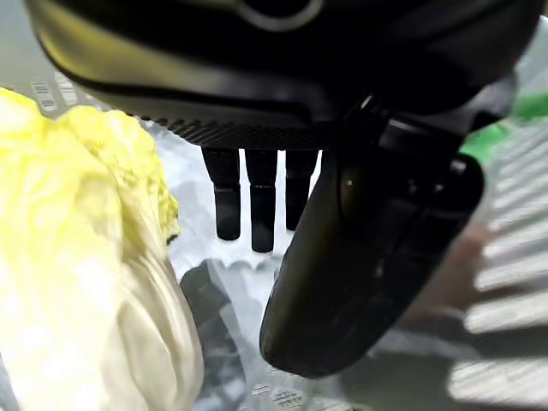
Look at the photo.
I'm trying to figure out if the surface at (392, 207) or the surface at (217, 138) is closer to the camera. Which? the surface at (392, 207)
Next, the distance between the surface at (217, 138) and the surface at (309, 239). 4.2 centimeters
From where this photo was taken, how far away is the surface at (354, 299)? 6.5 centimeters
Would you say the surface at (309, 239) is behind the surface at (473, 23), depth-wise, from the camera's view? yep
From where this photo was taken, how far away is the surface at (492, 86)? 4.8 centimeters
